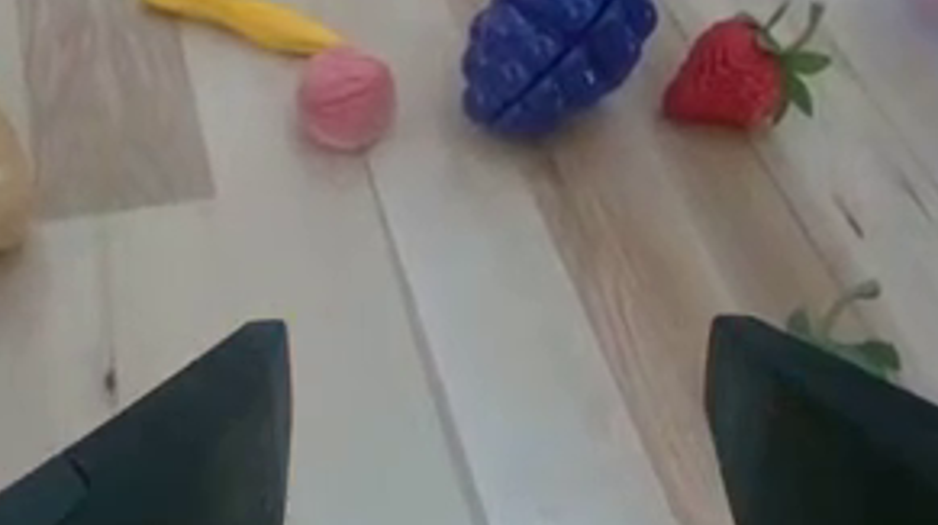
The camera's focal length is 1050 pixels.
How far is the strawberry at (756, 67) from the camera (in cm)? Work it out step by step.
Real span ~ 4.6 cm
Edge pixels: (673, 79), (830, 58)
Span in pixels = sqrt((830 - 673)**2 + (79 - 58)**2) = 158 px
Distance = focal length * real span / span in pixels = 1050 * 4.6 / 158 = 30.6 cm
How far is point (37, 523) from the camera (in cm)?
6.4
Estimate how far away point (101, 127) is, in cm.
29.5
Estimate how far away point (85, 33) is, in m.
0.32
